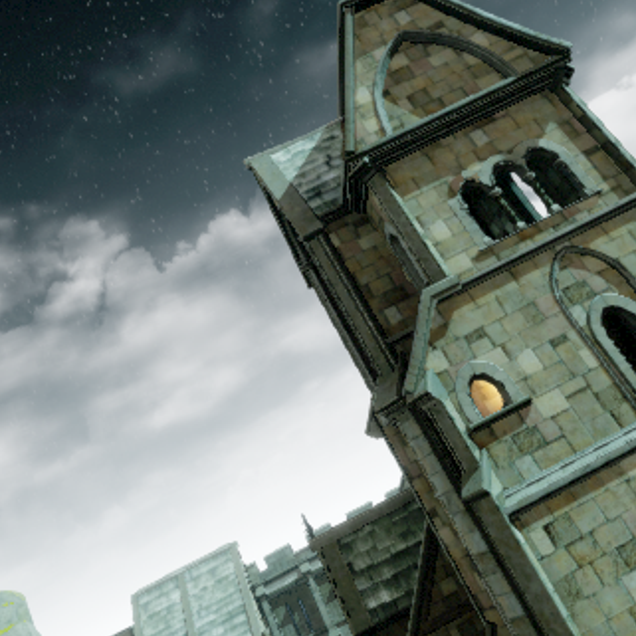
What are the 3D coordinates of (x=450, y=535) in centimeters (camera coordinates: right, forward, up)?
(365, 1969, -595)

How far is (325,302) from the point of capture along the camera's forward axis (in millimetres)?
21306

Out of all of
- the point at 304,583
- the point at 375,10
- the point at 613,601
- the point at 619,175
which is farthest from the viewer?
the point at 304,583

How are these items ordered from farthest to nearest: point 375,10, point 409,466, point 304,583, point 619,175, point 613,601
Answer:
point 304,583
point 409,466
point 375,10
point 619,175
point 613,601

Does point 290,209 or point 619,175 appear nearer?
point 619,175

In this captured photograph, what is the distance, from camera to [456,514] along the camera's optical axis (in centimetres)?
1637

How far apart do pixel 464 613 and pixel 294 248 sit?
516 inches

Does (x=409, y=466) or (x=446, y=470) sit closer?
(x=446, y=470)

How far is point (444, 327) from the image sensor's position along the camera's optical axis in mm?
15398

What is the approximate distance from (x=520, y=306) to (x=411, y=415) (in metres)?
3.83

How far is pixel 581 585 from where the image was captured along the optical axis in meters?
13.7

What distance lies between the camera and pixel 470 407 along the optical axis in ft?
48.8

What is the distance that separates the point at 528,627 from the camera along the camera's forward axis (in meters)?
15.6

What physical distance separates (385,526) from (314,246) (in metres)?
12.2

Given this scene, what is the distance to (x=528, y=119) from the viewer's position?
16.9 meters

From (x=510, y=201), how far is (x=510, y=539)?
12313 mm

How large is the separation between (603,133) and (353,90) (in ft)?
21.0

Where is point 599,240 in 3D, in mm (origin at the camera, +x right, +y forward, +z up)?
(6670, 15906, 2001)

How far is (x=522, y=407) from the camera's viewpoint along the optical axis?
1479 cm

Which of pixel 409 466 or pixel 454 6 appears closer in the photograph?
pixel 454 6

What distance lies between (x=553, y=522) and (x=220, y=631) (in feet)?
126

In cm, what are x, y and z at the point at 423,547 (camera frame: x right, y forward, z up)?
(342, 2353, -753)

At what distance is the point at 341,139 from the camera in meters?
21.0
